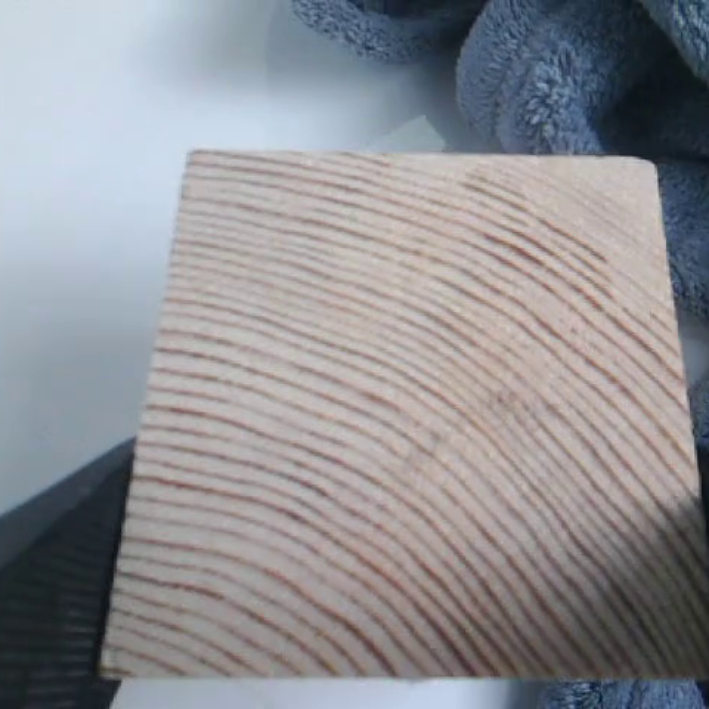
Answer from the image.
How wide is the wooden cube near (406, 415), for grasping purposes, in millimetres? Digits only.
69

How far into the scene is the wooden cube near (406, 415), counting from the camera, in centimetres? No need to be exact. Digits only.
9

